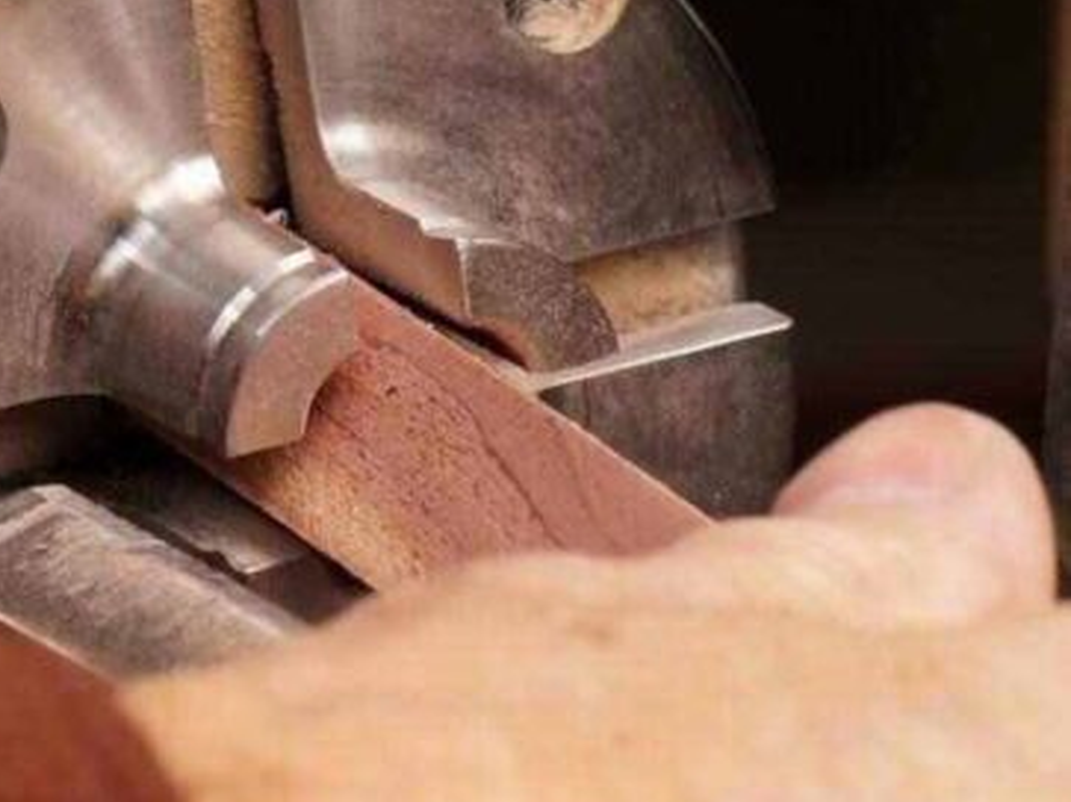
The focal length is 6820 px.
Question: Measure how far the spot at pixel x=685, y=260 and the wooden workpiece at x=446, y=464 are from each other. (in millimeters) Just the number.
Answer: 57

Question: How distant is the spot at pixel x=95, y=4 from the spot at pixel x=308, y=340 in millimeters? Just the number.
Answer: 33

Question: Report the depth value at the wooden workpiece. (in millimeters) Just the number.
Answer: 547

